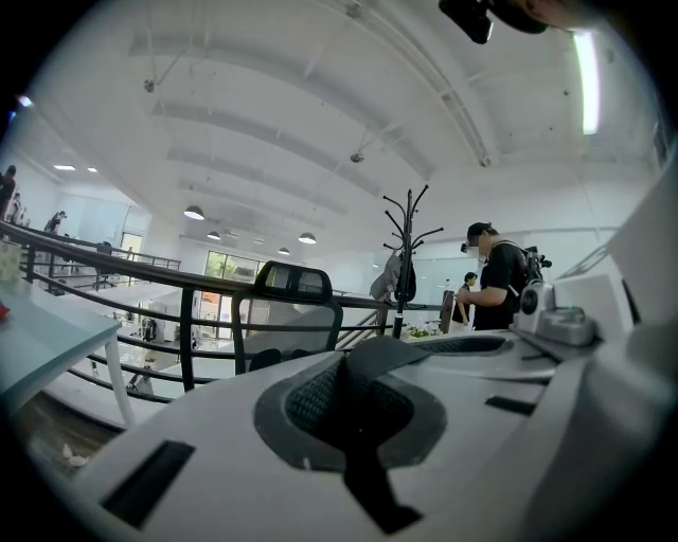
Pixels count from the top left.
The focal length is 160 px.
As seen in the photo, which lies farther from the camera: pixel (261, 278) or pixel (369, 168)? Pixel (369, 168).
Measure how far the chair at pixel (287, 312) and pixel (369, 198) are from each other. 3.94 meters.
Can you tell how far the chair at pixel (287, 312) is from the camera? 0.71 meters.
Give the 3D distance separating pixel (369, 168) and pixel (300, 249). 3.97 meters.
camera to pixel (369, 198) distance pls 3.90 meters.
